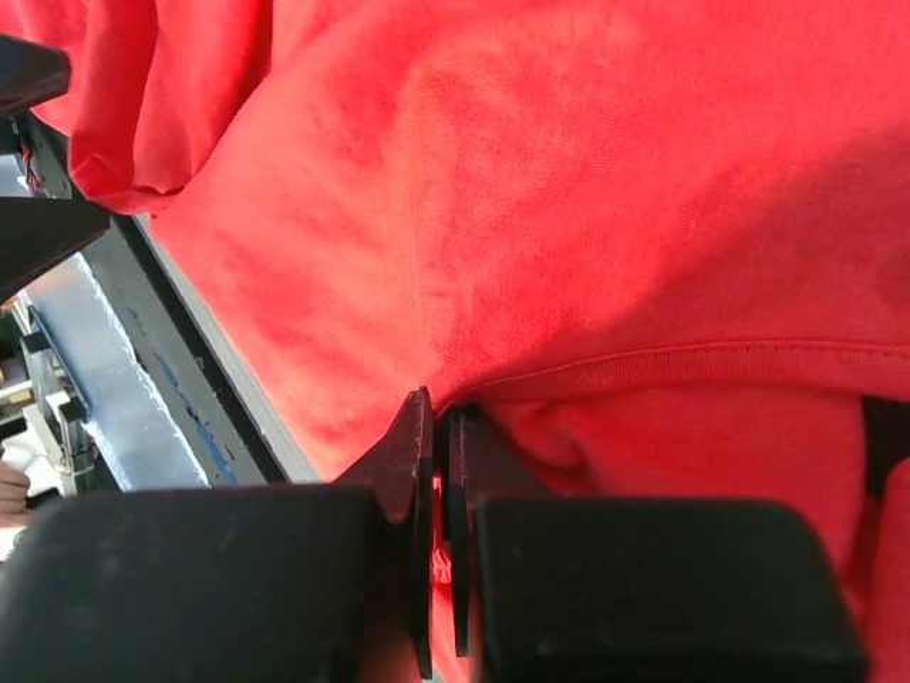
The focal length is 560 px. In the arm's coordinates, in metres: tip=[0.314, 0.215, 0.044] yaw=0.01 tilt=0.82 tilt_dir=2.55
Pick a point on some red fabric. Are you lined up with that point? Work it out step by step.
Red fabric: pixel (605, 221)
Spot straight below the gripper: (473, 392)
Offset right in the picture ≈ 0.034 m
Offset up in the picture ≈ 0.054 m
Picture right, in the arm's axes = (cos(yaw), sin(yaw)) = (cos(0.01), sin(0.01)) = (1.000, 0.010)
Picture up, in the arm's axes = (-sin(yaw), cos(yaw)) = (-0.010, 1.000)
Move = offset right · picture right + offset up · picture up = 0.034 · (1.000, 0.010) + 0.054 · (-0.010, 1.000) = (0.033, 0.054) m
Goal = tip + move = (0.314, 0.215) + (0.033, 0.054) = (0.347, 0.269) m
Length of the move = √(0.033² + 0.054²) = 0.063 m
Lined up (within 0.02 m)? 0.063 ≥ 0.02, so no
